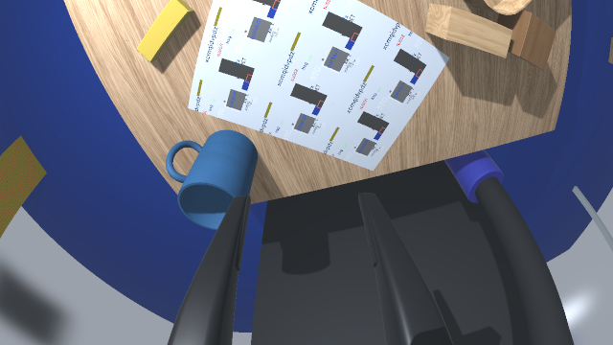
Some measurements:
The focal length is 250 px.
Operator: For the log: distance between the block @ [164, 29] and the mug @ [217, 169] in millimeters? Format: JSON
Robot: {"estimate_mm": 184}
Operator: How far is the spot at pixel [191, 115] from me, looking through this camera in millimeters? Format: JSON
Robot: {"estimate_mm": 317}
Operator: Is the spot at pixel [330, 297] farther from the camera than the spot at pixel [277, 39]? Format: JSON
Robot: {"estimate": true}
Operator: Looking at this photo, is the spot at pixel [129, 176] farther from the camera than the block @ [164, 29]? Format: JSON
Robot: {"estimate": true}
Operator: the depth at the mug @ [217, 169] in millimeters? Format: JSON
Robot: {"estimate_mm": 270}
Operator: i need the depth for the spot at pixel [355, 265]
Measure in millimeters. Format: JSON
Robot: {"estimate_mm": 616}
Operator: How far is it from the spot at pixel [355, 265] over to the spot at pixel [330, 297] in millimeters? Format: JSON
Robot: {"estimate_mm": 109}
